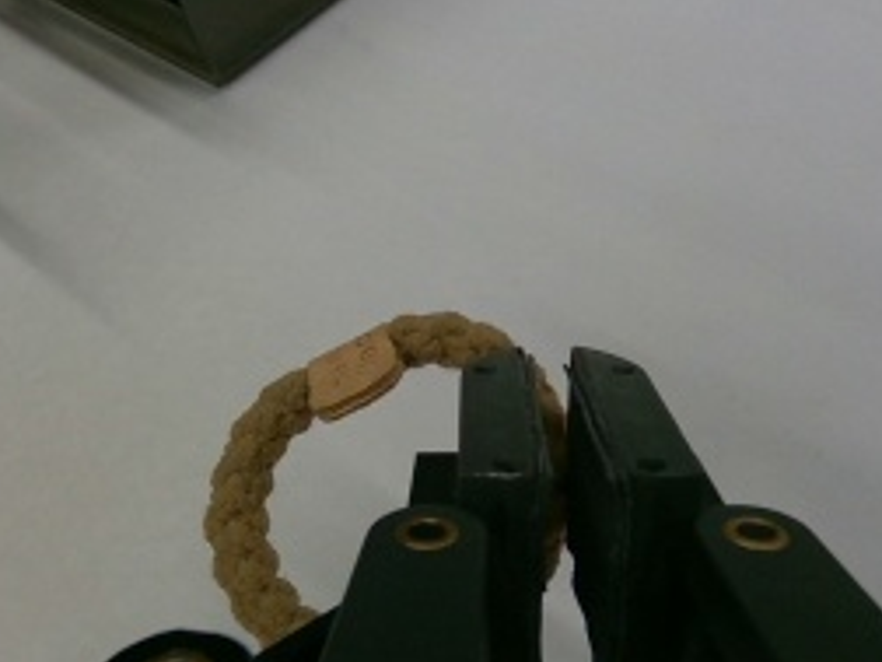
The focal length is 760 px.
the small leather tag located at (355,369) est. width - 0.012 m
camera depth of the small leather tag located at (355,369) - 0.099 m
